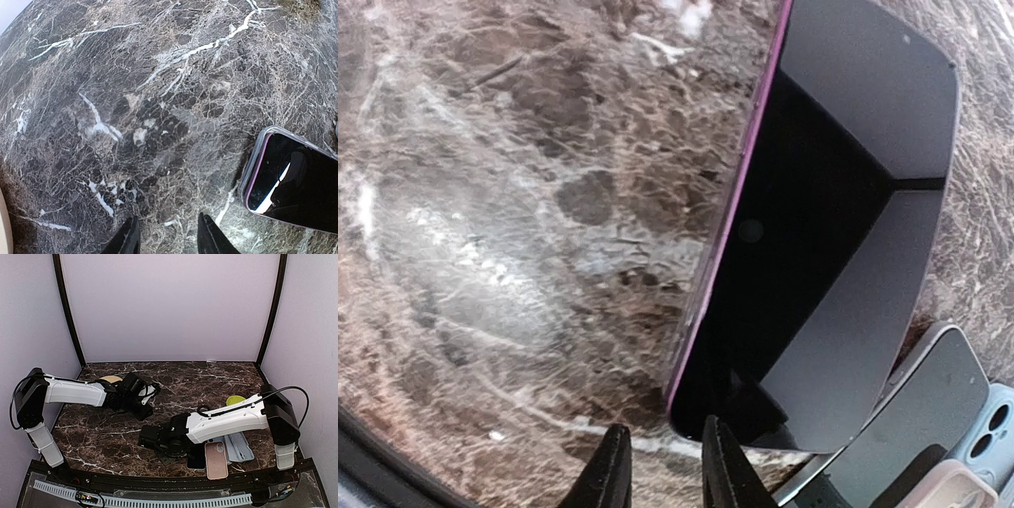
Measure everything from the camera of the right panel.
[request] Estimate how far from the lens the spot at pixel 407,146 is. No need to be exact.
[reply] Roughly 0.09 metres.
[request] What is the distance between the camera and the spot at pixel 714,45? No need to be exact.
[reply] The spot at pixel 714,45 sits about 0.10 metres away.
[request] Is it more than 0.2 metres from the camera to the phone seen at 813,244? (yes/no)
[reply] no
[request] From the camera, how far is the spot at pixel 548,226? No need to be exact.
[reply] Roughly 0.10 metres.
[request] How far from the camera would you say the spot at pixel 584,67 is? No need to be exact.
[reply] Somewhere near 0.09 metres.
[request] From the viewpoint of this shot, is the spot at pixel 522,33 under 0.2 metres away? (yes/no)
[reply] yes
